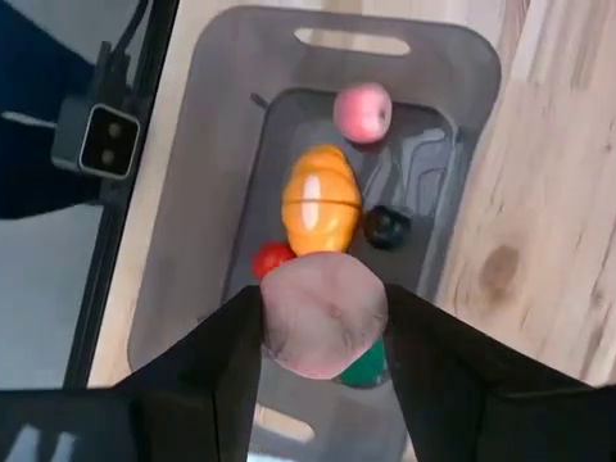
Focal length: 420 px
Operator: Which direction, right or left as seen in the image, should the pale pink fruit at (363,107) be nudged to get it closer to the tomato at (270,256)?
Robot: Left.
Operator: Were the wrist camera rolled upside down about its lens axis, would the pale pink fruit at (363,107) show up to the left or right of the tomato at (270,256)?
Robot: Left.
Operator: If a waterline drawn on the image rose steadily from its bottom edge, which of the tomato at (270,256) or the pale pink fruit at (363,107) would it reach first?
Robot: The tomato.
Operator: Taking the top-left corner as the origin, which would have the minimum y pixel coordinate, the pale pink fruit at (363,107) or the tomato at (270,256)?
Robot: The pale pink fruit.
